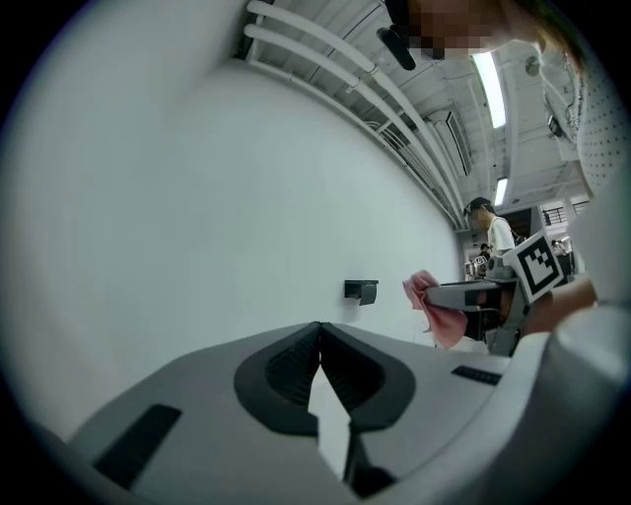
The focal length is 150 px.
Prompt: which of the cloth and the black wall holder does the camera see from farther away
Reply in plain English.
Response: Of the cloth and the black wall holder, the more remote from the camera is the black wall holder.

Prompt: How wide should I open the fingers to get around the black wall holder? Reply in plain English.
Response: The span of the black wall holder from edge to edge is 17.7 centimeters.

